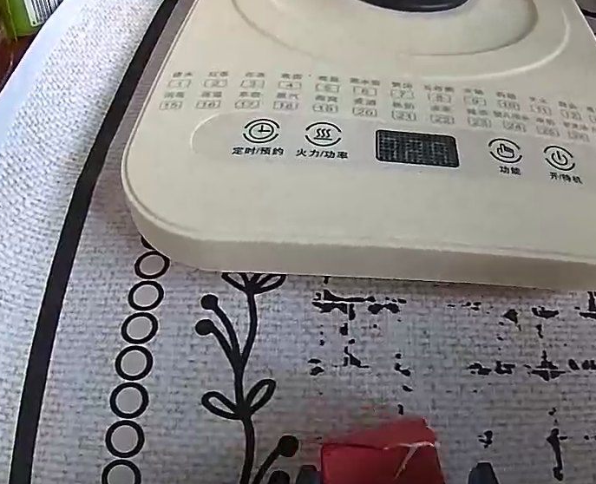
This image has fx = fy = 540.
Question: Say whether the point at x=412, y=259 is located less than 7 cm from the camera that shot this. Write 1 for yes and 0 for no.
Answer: 0

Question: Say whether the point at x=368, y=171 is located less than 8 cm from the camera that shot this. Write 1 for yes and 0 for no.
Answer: 0

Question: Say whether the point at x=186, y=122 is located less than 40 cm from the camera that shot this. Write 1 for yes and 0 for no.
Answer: 1

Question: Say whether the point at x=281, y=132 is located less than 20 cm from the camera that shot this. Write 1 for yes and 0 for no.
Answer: 1

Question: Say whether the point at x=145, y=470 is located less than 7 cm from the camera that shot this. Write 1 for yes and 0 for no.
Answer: 0

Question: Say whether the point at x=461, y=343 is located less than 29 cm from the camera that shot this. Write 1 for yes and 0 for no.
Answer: 1

